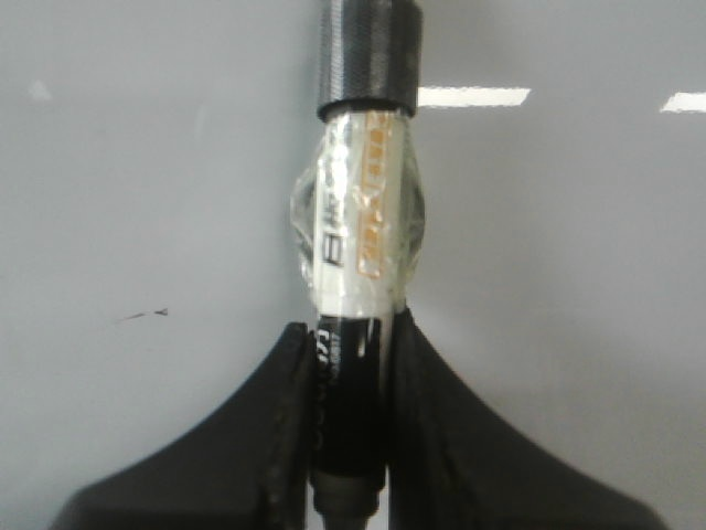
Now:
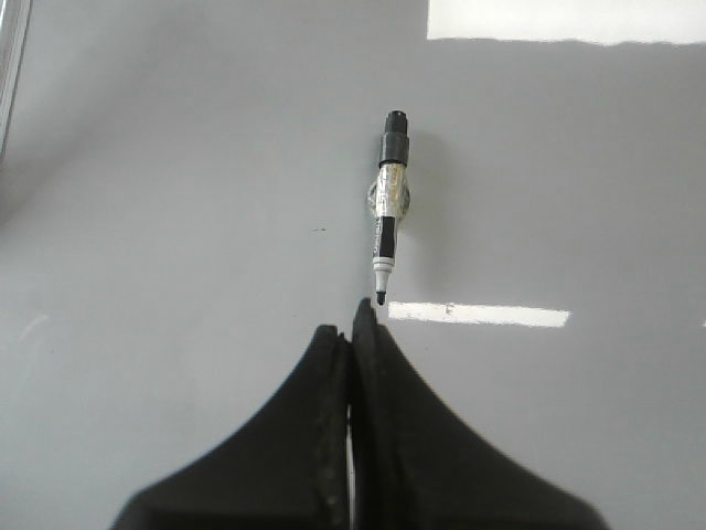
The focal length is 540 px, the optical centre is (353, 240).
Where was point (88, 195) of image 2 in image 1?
out of view
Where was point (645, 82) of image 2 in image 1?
out of view
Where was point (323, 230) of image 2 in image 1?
[167, 315]
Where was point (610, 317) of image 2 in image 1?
out of view
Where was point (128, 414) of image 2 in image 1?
out of view
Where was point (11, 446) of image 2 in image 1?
out of view
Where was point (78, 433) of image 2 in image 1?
out of view
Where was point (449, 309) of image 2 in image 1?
hidden
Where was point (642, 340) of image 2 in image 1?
out of view
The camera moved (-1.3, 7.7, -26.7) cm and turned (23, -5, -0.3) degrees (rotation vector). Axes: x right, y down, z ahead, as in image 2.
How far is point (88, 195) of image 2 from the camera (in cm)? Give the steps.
In image 1: out of view, so can't triangulate
Depth: about 39.2 cm
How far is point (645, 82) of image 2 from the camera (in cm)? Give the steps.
In image 1: out of view, so can't triangulate
Depth: about 40.9 cm
